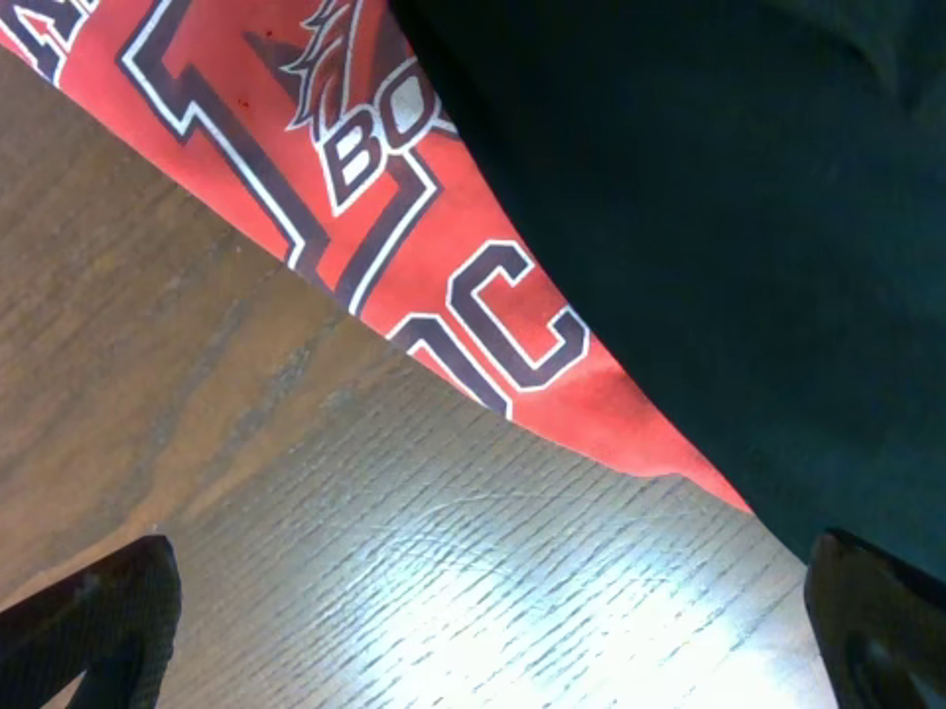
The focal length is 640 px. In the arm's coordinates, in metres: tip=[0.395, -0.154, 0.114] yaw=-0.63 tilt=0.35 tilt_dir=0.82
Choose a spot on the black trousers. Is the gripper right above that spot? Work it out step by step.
Black trousers: at (809, 217)
Going straight down, the gripper lands at: (472, 424)
Offset right in the image ≈ 0.105 m
Offset up in the image ≈ 0.069 m
Image right, in the arm's axes = (cos(yaw), sin(yaw)) = (cos(-0.63), sin(-0.63)) = (0.808, -0.589)
Image up, in the arm's axes = (-sin(yaw), cos(yaw)) = (0.589, 0.808)
Move = offset right · image right + offset up · image up = 0.105 · (0.808, -0.589) + 0.069 · (0.589, 0.808) = (0.125, -0.006) m
New position = tip + move = (0.395, -0.154) + (0.125, -0.006) = (0.520, -0.160) m
Distance to move = √(0.125² + (-0.006)²) = 0.125 m
Lined up (within 0.02 m)? 0.125 ≥ 0.02, so no
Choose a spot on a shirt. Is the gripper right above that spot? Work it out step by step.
Shirt: at (452, 296)
Going straight down, the gripper lands at: (472, 424)
Offset right in the image ≈ -0.007 m
Offset up in the image ≈ 0.043 m
Image right, in the arm's axes = (cos(yaw), sin(yaw)) = (cos(-0.63), sin(-0.63)) = (0.808, -0.589)
Image up, in the arm's axes = (-sin(yaw), cos(yaw)) = (0.589, 0.808)
Move = offset right · image right + offset up · image up = -0.007 · (0.808, -0.589) + 0.043 · (0.589, 0.808) = (0.020, 0.039) m
New position = tip + move = (0.395, -0.154) + (0.020, 0.039) = (0.415, -0.115) m
Distance to move = √(0.020² + 0.039²) = 0.044 m
Lined up (within 0.02 m)? 0.044 ≥ 0.02, so no
